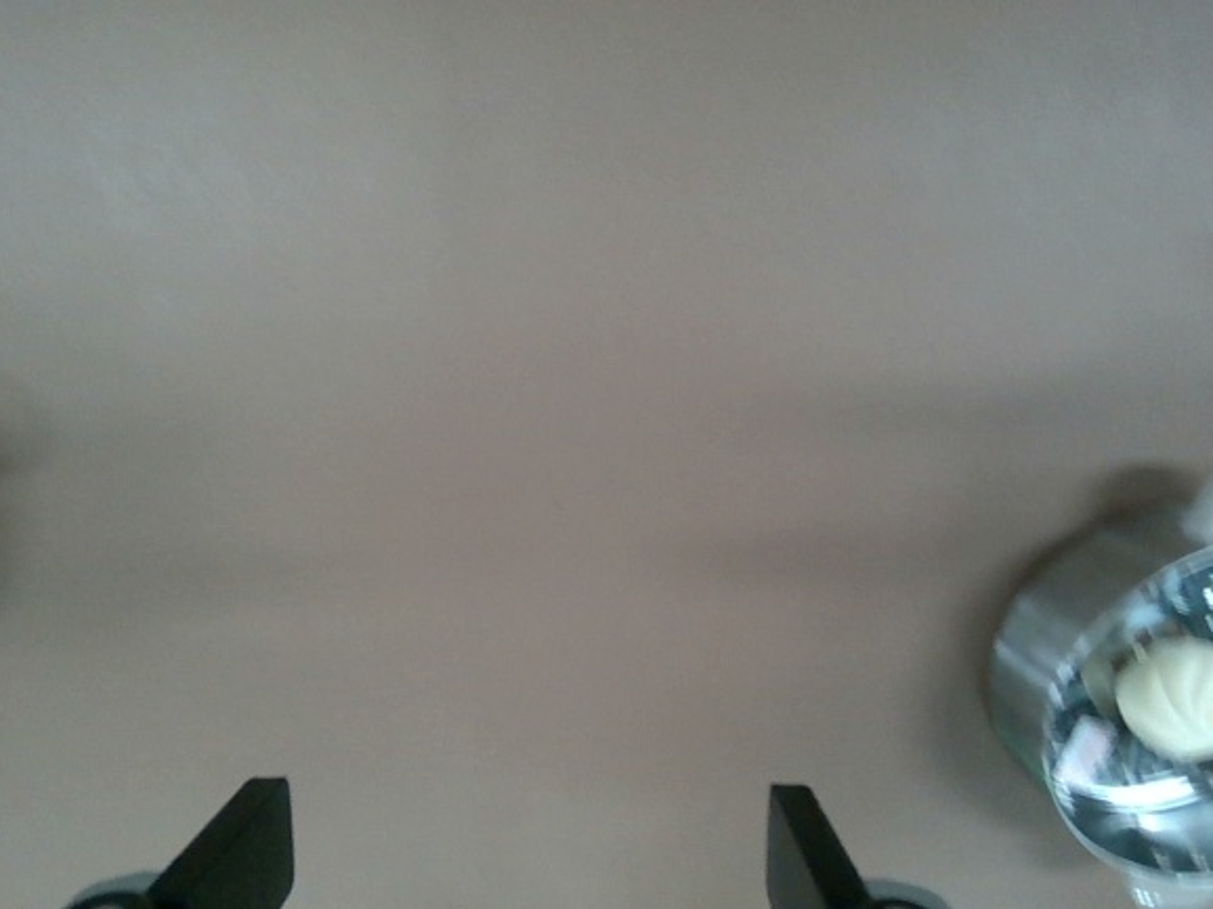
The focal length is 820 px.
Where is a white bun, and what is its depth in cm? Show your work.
Position in the image: (1182, 700)
Edge pixels: (1155, 752), (1210, 643)
Apparent size = sqrt((1210 - 1155)^2 + (752 - 643)^2) = 122 px
Physical size: about 8.3 cm
Depth = focal length * physical size / apparent size = 820 * 8.3 / 122 = 55.8 cm
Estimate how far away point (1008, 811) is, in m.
0.616
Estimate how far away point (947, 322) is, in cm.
50.6
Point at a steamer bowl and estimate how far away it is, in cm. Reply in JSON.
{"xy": [1142, 735], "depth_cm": 56.2}
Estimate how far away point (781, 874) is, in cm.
13.8
